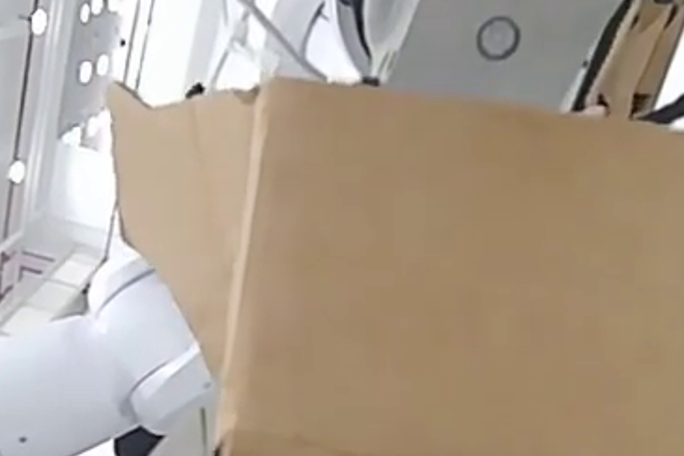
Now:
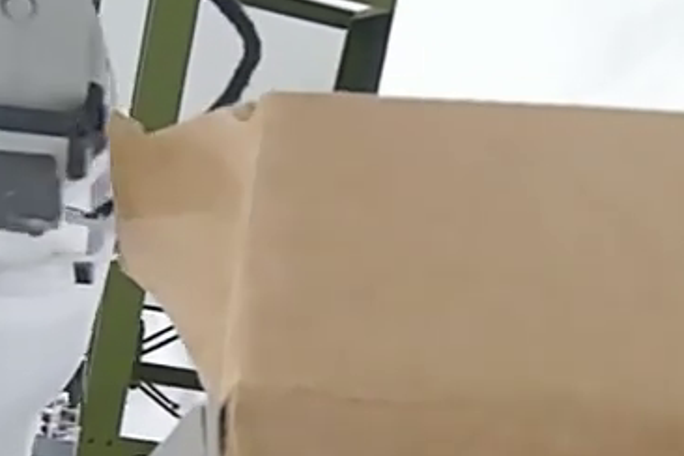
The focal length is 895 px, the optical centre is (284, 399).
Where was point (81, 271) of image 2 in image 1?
hidden
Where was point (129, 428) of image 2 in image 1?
hidden
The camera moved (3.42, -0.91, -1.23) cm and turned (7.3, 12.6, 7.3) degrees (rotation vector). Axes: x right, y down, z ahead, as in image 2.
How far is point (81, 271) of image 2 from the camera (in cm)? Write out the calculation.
Same point in image 1: hidden, so can't triangulate
Depth ≈ 40.9 cm
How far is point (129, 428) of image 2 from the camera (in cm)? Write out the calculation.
Same point in image 1: hidden, so can't triangulate
Depth ≈ 126.8 cm
